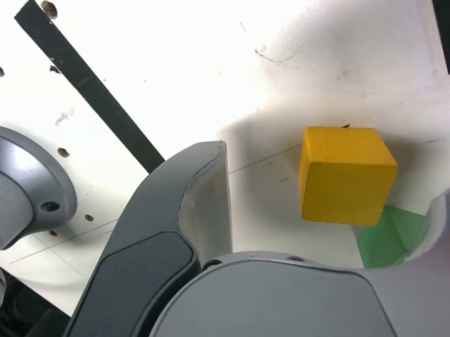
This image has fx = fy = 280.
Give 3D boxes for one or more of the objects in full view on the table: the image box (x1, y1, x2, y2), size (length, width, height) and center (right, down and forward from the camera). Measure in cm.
- yellow cube: [298, 127, 397, 226], [4.2, 3.5, 4.6], [6.2, 0.1, 15.3] cm

